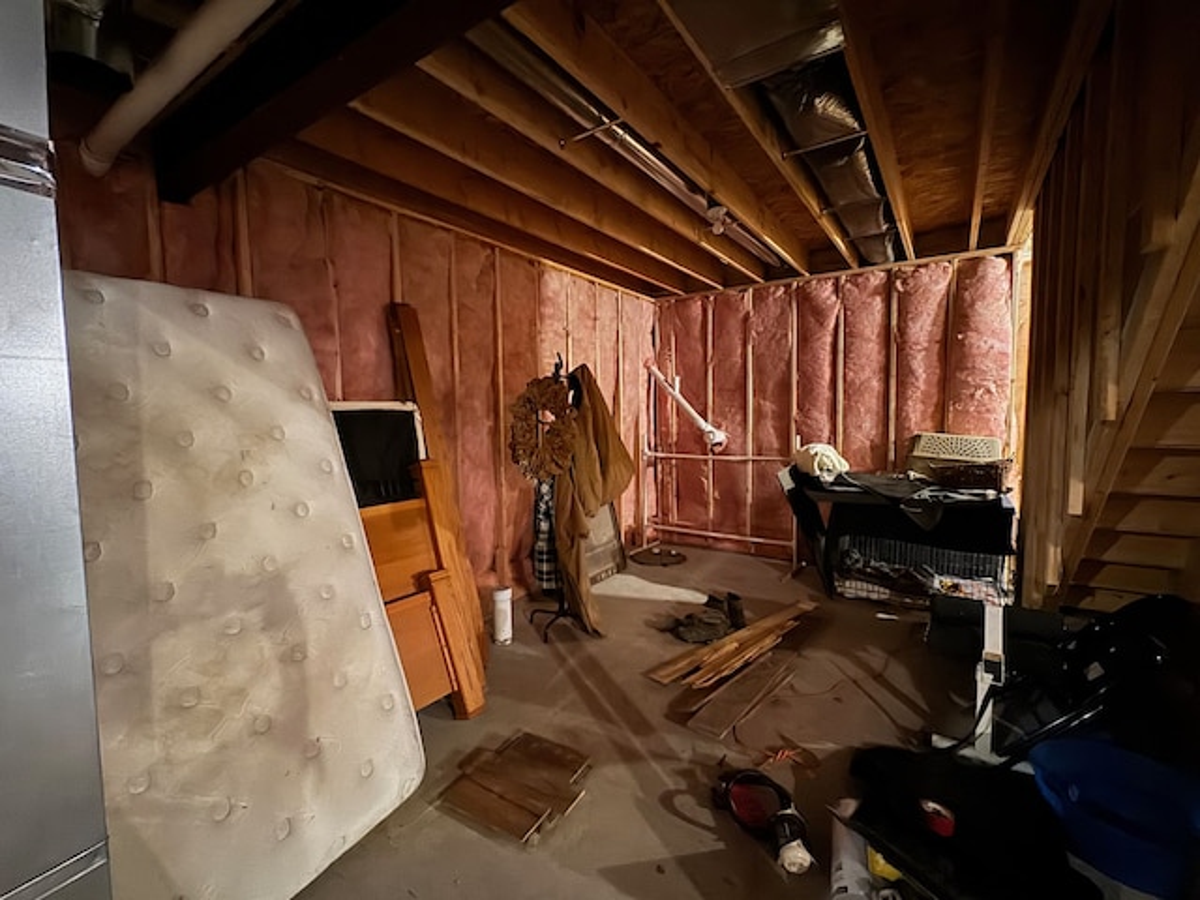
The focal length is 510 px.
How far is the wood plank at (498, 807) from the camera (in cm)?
171.4
